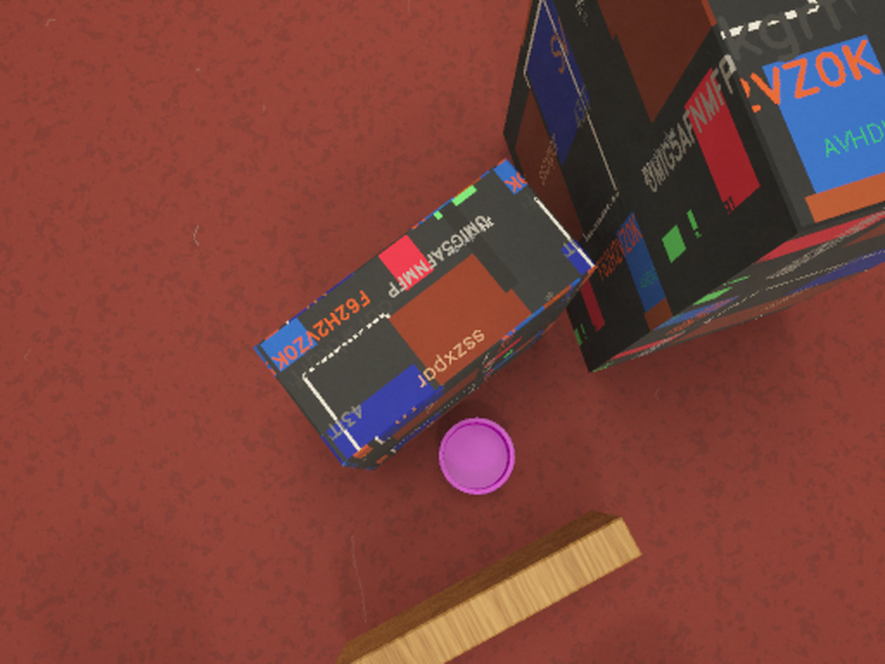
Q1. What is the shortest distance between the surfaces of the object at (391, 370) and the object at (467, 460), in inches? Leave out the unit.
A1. 0.3

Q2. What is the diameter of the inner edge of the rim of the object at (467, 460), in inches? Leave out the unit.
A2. 1.1

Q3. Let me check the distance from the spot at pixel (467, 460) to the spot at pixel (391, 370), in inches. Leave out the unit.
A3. 5.1

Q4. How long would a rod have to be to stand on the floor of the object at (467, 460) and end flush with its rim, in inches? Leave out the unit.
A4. 0.5

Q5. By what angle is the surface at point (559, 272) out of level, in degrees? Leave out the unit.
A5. 0

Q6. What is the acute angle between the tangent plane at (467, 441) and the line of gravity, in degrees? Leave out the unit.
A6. 90

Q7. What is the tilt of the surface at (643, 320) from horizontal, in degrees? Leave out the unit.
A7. 90

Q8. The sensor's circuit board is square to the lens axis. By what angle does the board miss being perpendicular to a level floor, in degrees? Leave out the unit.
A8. 80

